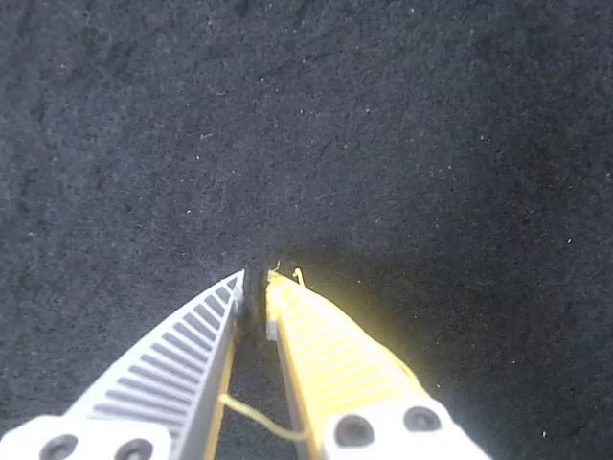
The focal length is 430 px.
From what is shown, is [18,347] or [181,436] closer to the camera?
[181,436]

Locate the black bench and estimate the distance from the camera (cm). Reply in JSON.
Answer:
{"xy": [432, 115], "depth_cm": 14.1}

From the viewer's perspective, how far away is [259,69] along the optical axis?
0.135m

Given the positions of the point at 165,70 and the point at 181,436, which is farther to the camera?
the point at 165,70

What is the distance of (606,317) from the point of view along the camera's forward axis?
0.503 feet

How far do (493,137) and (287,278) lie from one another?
82 mm

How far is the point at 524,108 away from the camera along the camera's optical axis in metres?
0.142

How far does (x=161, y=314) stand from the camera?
0.143 metres

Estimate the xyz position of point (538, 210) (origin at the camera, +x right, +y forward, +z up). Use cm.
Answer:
(8.2, 14.7, 0.5)

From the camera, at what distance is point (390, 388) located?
86 millimetres

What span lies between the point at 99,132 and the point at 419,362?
12.9 cm

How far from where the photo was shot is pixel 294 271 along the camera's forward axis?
5.63 inches

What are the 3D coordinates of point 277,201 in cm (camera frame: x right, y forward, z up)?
(-0.6, 14.1, 0.7)

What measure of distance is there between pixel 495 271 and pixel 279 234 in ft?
0.246

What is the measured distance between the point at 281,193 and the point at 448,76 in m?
0.065

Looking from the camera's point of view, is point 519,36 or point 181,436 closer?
point 181,436

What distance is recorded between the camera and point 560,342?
0.504 feet

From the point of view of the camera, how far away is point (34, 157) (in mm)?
135
